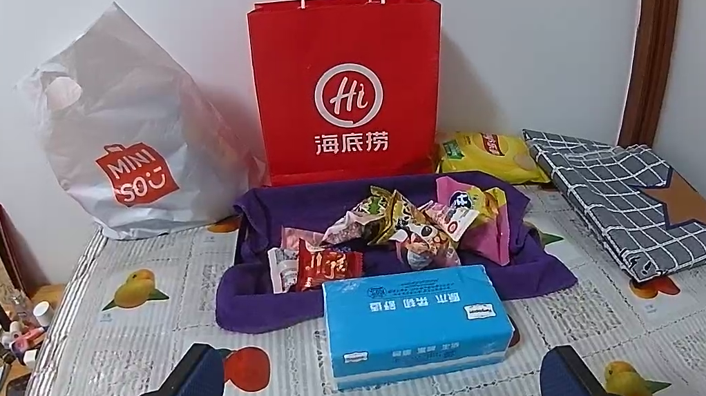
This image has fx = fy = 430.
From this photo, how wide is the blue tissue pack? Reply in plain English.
In reality, the blue tissue pack is 9.3 centimeters wide.
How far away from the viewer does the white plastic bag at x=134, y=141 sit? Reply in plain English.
The camera sees the white plastic bag at x=134, y=141 at a depth of 42.6 centimeters.
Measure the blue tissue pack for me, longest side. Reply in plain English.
The real-world length of the blue tissue pack comes to approximately 15.2 centimeters.
